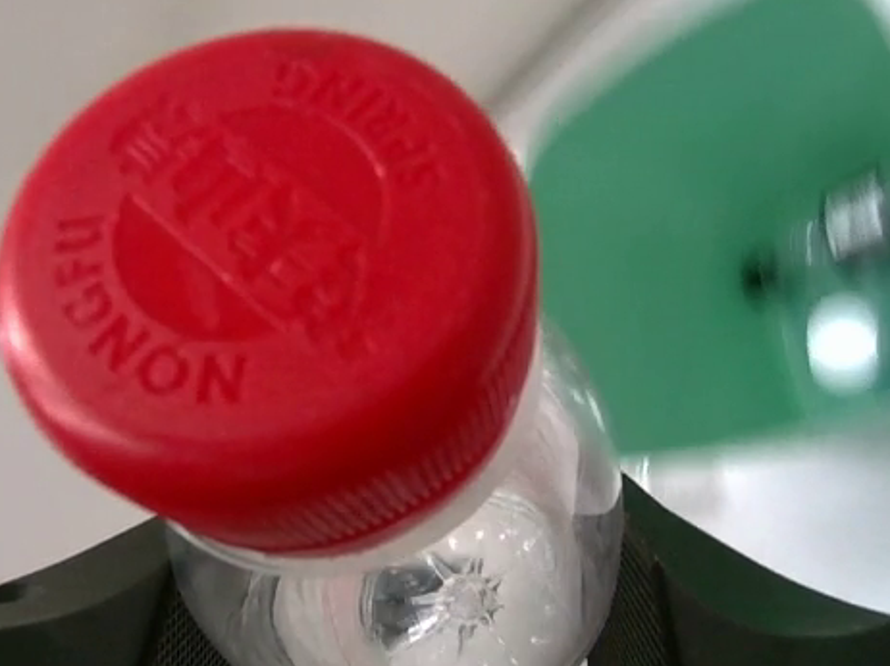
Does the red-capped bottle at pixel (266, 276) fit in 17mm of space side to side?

no

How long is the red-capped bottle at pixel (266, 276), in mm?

approximately 82mm

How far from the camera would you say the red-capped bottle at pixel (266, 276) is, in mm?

approximately 57mm

